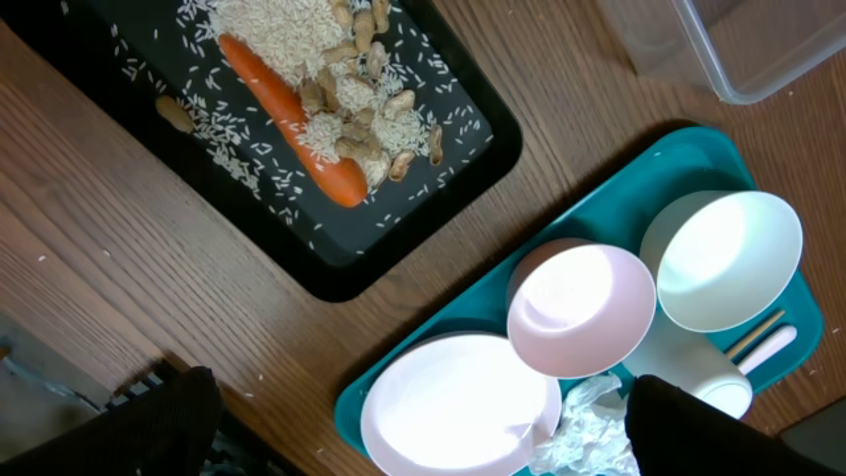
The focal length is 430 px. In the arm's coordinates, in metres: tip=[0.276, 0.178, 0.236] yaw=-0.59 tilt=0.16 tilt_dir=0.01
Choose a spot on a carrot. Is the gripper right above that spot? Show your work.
Carrot: at (339, 177)
Going straight down, the gripper lands at: (380, 170)
Error right in the picture ≈ -0.029 m
Error up in the picture ≈ 0.000 m
Picture right, in the arm's axes = (cos(yaw), sin(yaw)) = (cos(-0.59), sin(-0.59)) = (0.831, -0.556)
Picture up, in the arm's axes = (-sin(yaw), cos(yaw)) = (0.556, 0.831)
Move = error right · picture right + error up · picture up = -0.029 · (0.831, -0.556) + 0.000 · (0.556, 0.831) = (-0.024, 0.016) m
Target = tip + move = (0.276, 0.178) + (-0.024, 0.016) = (0.252, 0.194) m
Distance to move = √((-0.024)² + 0.016²) = 0.029 m
Lined up (within 0.02 m)? 0.029 ≥ 0.02, so no
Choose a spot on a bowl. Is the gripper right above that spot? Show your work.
Bowl: at (579, 284)
Going straight down, the gripper lands at: (380, 170)
Error right in the picture ≈ 0.169 m
Error up in the picture ≈ -0.102 m
Picture right, in the arm's axes = (cos(yaw), sin(yaw)) = (cos(-0.59), sin(-0.59)) = (0.831, -0.556)
Picture up, in the arm's axes = (-sin(yaw), cos(yaw)) = (0.556, 0.831)
Move = error right · picture right + error up · picture up = 0.169 · (0.831, -0.556) + (-0.102) · (0.556, 0.831) = (0.084, -0.179) m
Target = tip + move = (0.276, 0.178) + (0.084, -0.179) = (0.360, -0.001) m
Distance to move = √(0.084² + (-0.179)²) = 0.198 m
Lined up (within 0.02 m)? 0.198 ≥ 0.02, so no
